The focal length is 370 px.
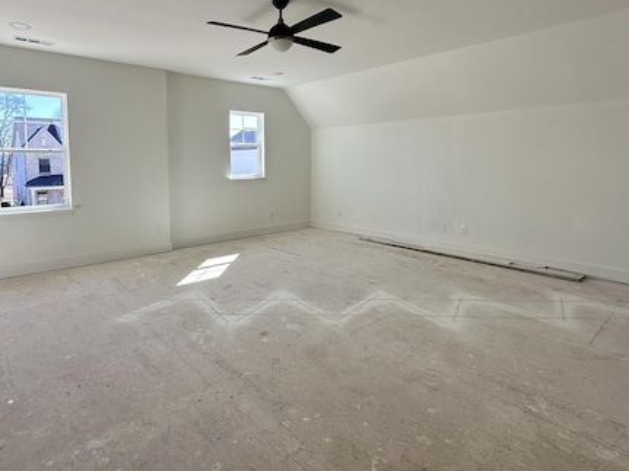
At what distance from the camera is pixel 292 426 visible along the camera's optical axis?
82.1 inches

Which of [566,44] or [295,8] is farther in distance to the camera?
[566,44]

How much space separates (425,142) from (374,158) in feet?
3.14

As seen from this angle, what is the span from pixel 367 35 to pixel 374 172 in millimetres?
3020

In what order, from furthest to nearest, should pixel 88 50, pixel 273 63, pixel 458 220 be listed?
pixel 458 220
pixel 273 63
pixel 88 50

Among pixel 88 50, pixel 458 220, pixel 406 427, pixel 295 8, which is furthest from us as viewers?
pixel 458 220

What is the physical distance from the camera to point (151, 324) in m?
3.12

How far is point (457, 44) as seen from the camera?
14.2 ft

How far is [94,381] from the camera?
7.65 feet

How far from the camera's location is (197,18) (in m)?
3.14

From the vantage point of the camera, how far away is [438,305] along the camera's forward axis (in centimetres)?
382

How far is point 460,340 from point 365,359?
0.83 meters

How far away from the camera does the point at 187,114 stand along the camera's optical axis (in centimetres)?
547

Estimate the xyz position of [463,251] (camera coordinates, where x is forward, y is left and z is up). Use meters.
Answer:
(5.88, -2.13, -0.18)

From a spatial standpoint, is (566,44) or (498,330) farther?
(566,44)

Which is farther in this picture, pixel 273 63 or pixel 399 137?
pixel 399 137

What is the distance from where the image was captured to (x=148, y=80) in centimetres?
486

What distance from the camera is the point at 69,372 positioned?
7.89ft

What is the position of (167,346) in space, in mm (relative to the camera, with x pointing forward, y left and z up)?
(2787, 1123, -813)

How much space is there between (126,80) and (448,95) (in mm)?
4507

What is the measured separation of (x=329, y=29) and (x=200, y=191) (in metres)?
3.30

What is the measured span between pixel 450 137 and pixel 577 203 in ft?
5.81

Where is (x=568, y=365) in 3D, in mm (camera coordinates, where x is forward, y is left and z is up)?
(2841, -1654, -828)
